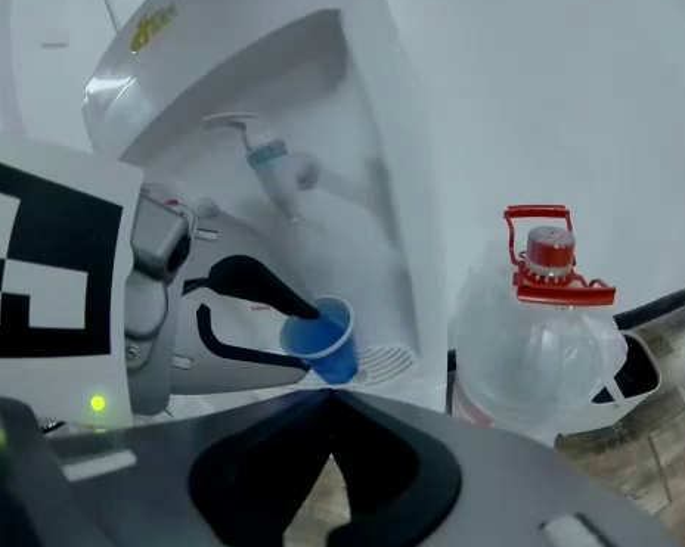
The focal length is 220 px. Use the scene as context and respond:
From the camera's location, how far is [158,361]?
0.074 meters

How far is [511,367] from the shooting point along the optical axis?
0.262 m

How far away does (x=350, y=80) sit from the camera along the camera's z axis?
0.376 feet

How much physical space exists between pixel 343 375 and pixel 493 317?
23.8cm

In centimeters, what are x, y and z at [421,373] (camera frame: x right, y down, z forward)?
(8.9, 11.2, 22.9)

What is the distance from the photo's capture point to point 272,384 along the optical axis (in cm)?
12.5

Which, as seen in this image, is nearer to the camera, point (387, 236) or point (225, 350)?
point (225, 350)

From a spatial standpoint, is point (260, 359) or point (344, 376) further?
point (344, 376)

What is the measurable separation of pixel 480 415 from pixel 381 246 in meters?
0.378

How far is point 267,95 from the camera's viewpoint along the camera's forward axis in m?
0.130

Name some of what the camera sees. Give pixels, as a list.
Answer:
- cup (329, 335)
- red plastic cap (551, 255)
- water dispenser (366, 176)
- water bottle (545, 353)

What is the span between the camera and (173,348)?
3.18 inches

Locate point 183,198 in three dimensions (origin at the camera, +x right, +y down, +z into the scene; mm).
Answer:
(-152, -74, 182)

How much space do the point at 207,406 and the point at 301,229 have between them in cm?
37.8

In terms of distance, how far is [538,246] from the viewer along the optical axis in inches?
9.15

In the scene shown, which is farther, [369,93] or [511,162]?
[511,162]

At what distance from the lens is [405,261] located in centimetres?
16.9

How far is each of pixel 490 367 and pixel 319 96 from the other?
393 mm
